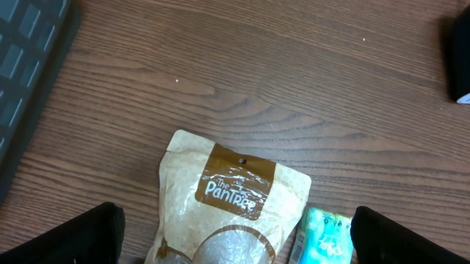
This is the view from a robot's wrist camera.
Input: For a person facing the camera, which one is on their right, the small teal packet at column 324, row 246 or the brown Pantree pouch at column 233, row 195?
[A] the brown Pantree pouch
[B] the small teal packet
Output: A
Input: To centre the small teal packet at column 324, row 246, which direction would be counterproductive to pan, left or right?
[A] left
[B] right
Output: A
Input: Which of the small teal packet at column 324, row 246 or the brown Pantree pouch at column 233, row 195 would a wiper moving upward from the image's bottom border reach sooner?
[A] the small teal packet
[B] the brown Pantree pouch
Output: A
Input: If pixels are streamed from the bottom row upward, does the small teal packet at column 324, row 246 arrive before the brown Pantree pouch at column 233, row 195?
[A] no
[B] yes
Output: B
